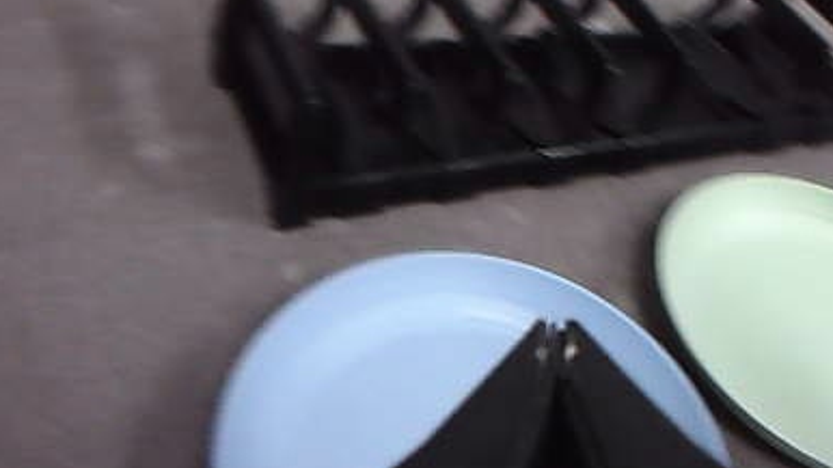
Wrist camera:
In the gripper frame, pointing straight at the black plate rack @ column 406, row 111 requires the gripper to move down.
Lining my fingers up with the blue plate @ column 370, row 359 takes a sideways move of 7.8 centimeters left.
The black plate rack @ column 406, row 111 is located 33.6 centimeters from the end effector's fingertips.
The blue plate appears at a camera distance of 40.6 centimeters.
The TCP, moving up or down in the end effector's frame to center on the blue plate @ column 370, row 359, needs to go 15.0 centimeters down.
